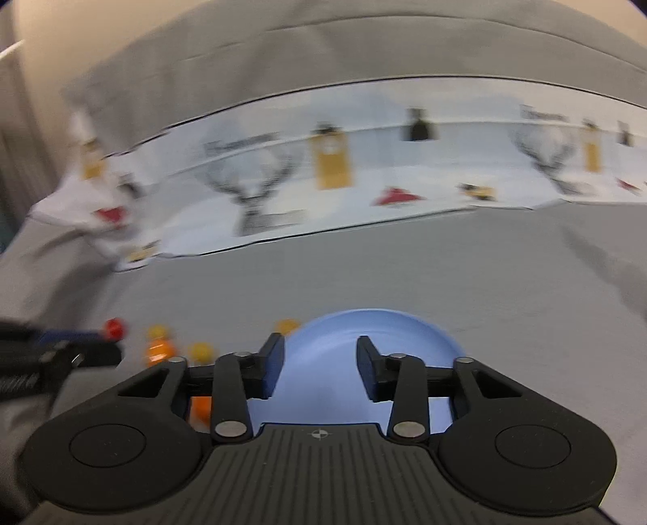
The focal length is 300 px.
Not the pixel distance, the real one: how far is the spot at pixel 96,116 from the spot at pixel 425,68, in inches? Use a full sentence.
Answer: The Euclidean distance from the spot at pixel 96,116 to the spot at pixel 425,68 measures 26.2 inches.
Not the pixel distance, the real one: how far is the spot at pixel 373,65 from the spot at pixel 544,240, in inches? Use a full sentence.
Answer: The Euclidean distance from the spot at pixel 373,65 to the spot at pixel 544,240 measures 15.5 inches.
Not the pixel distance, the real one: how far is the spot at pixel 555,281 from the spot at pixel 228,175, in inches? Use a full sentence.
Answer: The Euclidean distance from the spot at pixel 555,281 to the spot at pixel 228,175 measures 22.1 inches.
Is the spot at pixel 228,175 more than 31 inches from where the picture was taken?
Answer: No.
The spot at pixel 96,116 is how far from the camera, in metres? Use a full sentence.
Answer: Relative to the camera, the spot at pixel 96,116 sits at a depth of 0.455 metres.
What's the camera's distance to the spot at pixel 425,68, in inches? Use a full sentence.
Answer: From the lens, the spot at pixel 425,68 is about 16.4 inches away.
